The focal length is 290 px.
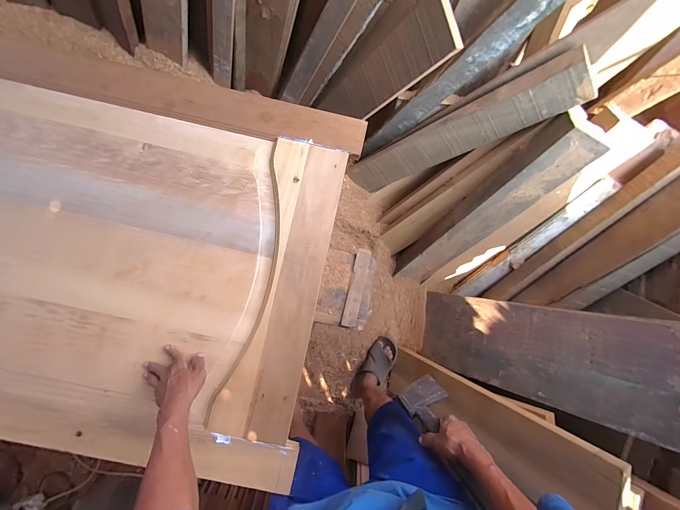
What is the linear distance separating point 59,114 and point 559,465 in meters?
1.476

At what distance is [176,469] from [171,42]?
1.041m

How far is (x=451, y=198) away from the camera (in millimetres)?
927

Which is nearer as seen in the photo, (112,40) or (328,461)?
(328,461)

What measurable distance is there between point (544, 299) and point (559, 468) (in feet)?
1.495

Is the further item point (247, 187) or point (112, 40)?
point (112, 40)

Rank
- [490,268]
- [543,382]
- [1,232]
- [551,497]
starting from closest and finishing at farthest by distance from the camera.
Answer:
[551,497], [1,232], [543,382], [490,268]

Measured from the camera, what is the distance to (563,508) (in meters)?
0.317

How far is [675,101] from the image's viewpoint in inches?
30.78

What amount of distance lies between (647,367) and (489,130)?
0.676 metres

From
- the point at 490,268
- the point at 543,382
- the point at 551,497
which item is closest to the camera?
the point at 551,497

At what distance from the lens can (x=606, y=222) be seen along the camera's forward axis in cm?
79.3

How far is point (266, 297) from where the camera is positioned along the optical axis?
2.290ft

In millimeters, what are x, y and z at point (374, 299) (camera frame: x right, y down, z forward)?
(144, 189, 1224)

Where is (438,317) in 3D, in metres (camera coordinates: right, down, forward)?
(0.387, 0.245, 1.141)

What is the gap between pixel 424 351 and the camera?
1173 millimetres

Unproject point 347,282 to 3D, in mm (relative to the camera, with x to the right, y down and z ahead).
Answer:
(19, 69, 733)

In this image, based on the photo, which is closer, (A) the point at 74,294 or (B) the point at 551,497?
(B) the point at 551,497

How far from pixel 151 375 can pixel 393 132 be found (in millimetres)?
894

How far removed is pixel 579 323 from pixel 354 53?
3.053 feet

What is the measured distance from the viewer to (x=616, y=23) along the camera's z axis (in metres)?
0.541

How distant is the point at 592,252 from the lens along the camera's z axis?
824 millimetres

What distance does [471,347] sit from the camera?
1.026 m
